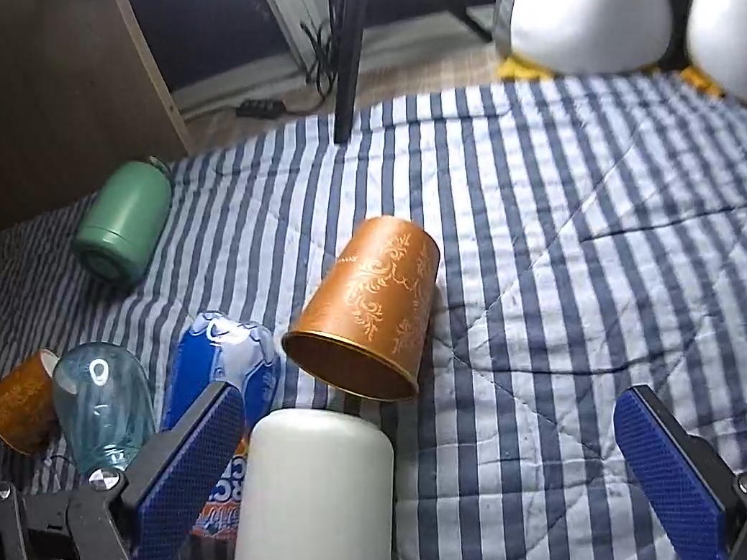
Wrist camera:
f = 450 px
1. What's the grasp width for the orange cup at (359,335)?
6.2 cm
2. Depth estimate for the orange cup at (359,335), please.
20.4 cm
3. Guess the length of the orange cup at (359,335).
10.2 cm
